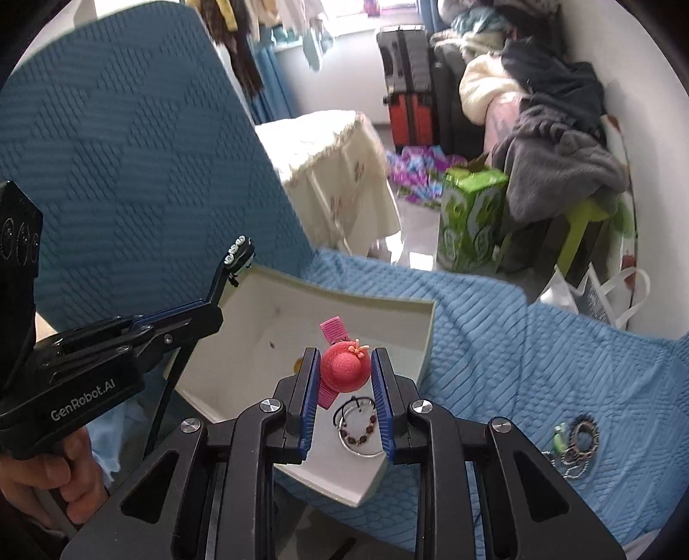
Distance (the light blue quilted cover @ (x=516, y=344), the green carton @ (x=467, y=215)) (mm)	492
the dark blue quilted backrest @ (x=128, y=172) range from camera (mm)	183
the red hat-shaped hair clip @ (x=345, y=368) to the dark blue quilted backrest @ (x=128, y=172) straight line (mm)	275
